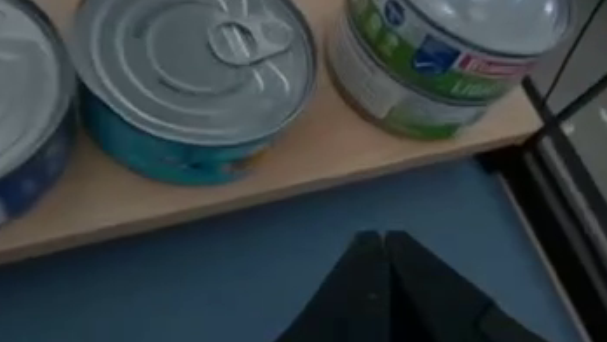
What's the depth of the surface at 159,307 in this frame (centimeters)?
22.2 cm
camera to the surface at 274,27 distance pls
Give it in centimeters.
21.2 cm
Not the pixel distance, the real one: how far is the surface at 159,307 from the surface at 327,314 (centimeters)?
16.5 cm
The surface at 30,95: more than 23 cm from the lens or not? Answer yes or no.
No
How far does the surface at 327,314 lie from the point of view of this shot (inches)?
2.8 in
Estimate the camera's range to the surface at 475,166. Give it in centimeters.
30.3 cm
